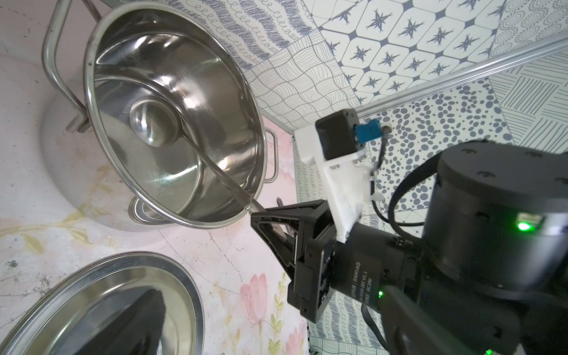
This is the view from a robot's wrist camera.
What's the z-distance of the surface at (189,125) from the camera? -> 45.6 centimeters
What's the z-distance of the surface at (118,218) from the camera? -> 31.7 centimeters
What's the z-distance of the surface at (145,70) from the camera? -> 36.4 centimeters
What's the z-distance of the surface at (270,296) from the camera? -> 60.0 centimeters
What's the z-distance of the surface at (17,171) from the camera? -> 24.4 centimeters
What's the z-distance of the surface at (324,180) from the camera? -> 18.1 centimeters
